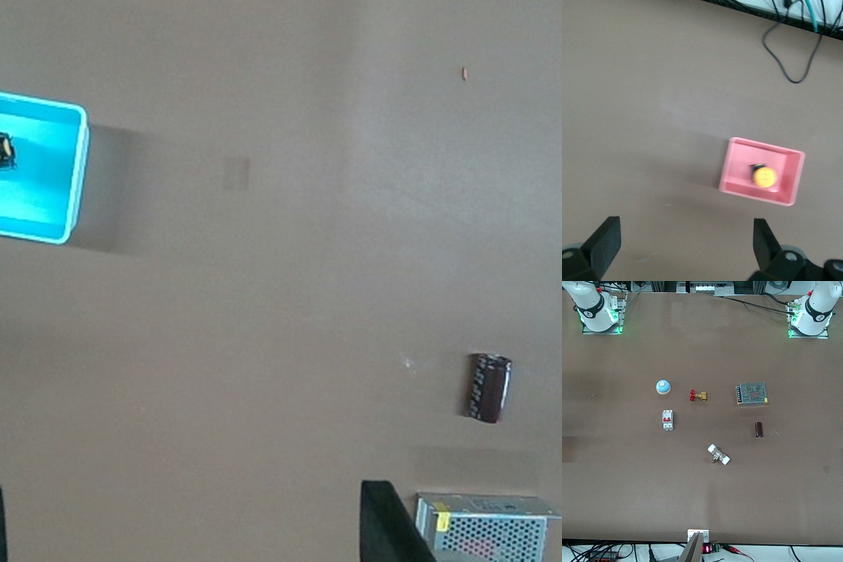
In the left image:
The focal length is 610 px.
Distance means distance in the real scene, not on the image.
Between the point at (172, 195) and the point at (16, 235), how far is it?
Around 14.1 centimeters
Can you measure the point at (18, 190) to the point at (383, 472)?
Around 44.4 centimeters
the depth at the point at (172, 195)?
Around 54.2 centimeters
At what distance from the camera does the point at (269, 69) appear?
Around 54.0 centimeters
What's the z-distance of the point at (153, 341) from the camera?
Around 55.9 centimeters
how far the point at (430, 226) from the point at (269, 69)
Around 21.0 centimeters
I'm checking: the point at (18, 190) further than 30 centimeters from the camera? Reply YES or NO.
YES
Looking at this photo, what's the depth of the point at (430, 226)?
Around 58.6 centimeters
